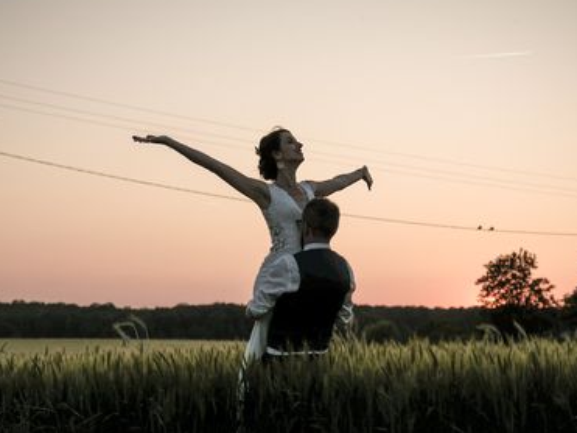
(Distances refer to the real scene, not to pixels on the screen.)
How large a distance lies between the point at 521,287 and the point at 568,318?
7.18 m

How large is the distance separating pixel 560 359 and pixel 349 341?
1662 millimetres

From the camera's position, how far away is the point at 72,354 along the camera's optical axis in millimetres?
9005

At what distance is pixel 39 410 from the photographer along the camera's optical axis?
300 inches

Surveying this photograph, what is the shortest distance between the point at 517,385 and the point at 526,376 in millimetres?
103

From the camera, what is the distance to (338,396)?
655 cm

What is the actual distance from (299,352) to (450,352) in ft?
3.61

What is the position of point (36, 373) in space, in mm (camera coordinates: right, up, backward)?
(-2023, -1255, -8003)

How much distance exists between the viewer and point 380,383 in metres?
6.51

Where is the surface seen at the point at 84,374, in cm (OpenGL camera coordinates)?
(-155, -120, -759)

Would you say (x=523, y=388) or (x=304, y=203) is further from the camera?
(x=304, y=203)

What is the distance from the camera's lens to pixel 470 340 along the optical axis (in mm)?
7717

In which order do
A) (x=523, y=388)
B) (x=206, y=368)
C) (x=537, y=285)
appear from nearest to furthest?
1. (x=523, y=388)
2. (x=206, y=368)
3. (x=537, y=285)

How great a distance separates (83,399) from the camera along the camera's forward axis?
7393 mm

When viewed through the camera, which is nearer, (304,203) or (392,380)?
(392,380)

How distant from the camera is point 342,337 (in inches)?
305

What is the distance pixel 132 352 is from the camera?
8330 mm

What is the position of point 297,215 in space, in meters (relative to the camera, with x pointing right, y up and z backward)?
(0.07, 0.00, -7.86)

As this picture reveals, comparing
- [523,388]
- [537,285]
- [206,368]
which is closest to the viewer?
[523,388]

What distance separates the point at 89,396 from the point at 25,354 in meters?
2.34

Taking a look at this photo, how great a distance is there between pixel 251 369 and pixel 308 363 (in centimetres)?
42

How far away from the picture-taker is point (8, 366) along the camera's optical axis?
839 cm
